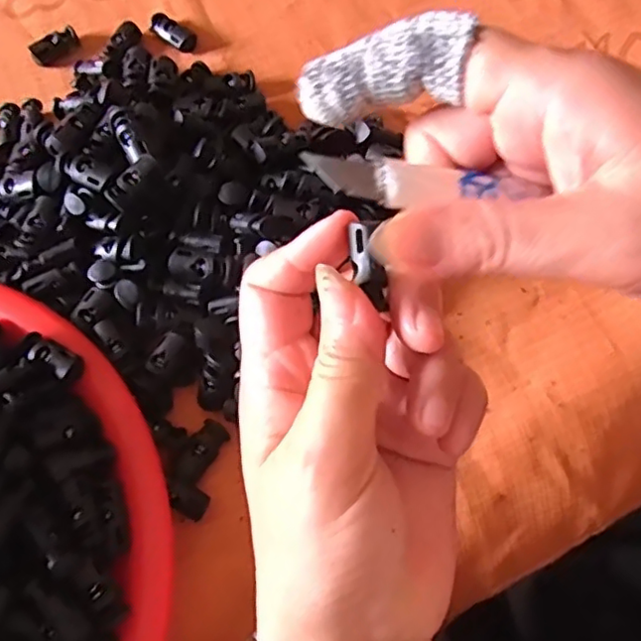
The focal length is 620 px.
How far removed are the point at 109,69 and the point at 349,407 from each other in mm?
251

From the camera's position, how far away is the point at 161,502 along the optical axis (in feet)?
0.793

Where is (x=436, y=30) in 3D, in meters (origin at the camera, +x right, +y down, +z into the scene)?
(0.032, -0.079, 0.169)

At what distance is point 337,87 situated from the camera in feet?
0.595

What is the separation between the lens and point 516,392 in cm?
27.6

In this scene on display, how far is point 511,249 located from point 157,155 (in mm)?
191

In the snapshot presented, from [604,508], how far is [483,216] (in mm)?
188

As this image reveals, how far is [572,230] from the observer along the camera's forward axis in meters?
0.147

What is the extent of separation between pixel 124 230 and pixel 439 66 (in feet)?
0.553

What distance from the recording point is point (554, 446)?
0.882 feet

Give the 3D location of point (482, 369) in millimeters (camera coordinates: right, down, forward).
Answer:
(73, 22, 278)

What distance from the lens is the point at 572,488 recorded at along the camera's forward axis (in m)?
0.271

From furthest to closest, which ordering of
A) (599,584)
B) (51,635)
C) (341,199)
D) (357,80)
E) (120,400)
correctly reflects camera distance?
(599,584)
(341,199)
(120,400)
(51,635)
(357,80)

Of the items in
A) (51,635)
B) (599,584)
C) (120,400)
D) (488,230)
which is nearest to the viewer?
(488,230)

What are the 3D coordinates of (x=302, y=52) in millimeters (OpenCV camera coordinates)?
(-10, -151, 349)

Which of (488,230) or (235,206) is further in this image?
(235,206)

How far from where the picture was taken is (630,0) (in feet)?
1.190

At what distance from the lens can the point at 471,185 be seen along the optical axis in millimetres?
182

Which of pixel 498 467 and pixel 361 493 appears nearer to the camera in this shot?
pixel 361 493

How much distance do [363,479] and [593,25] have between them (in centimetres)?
32.1

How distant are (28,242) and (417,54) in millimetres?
203

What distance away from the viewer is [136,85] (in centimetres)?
31.7

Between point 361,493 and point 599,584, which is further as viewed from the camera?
point 599,584
